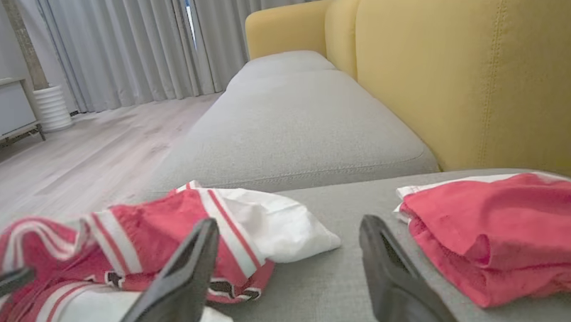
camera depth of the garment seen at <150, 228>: 22 cm
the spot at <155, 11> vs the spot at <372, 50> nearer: the spot at <372, 50>
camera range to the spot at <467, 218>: 26 cm
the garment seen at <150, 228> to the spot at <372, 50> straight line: 115 cm
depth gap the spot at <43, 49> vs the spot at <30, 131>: 49 cm
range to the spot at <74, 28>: 363 cm
